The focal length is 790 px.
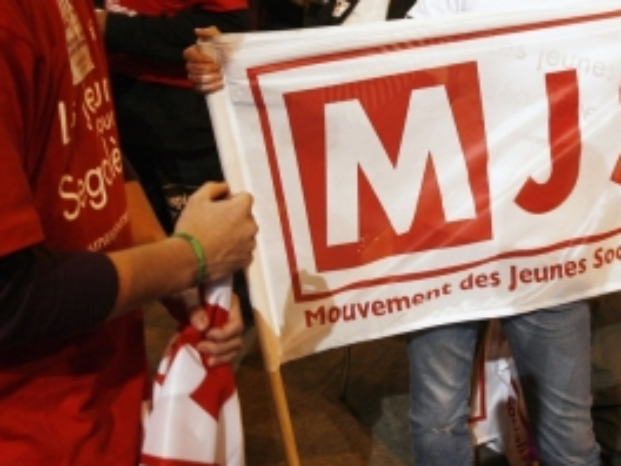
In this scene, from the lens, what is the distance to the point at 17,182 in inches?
38.7

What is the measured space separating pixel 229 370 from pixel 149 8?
170 cm

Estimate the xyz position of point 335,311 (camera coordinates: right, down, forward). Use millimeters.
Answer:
(71, 197, 2065)

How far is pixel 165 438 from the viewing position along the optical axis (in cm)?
141

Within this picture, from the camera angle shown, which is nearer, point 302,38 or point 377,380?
point 302,38

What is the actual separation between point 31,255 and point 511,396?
75.1 inches

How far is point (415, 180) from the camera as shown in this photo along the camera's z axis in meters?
2.01

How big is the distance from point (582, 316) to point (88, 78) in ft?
4.46

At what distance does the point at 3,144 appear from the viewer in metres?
0.97

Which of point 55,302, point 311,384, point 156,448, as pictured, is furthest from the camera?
point 311,384

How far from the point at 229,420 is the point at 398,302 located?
2.07ft

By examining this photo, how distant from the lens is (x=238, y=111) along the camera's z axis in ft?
6.31

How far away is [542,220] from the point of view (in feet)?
6.69

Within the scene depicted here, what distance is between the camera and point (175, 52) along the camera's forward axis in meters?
2.69

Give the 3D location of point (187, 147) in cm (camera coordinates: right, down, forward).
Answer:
(-43, -32, 297)

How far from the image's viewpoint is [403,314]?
6.71ft

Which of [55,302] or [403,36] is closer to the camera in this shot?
[55,302]

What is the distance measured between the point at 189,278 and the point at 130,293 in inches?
5.0

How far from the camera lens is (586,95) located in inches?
79.1

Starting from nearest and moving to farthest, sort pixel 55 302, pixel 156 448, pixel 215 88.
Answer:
pixel 55 302 → pixel 156 448 → pixel 215 88

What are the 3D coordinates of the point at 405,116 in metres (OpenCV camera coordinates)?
(0.24, -0.29, 1.97)

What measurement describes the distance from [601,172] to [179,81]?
60.4 inches
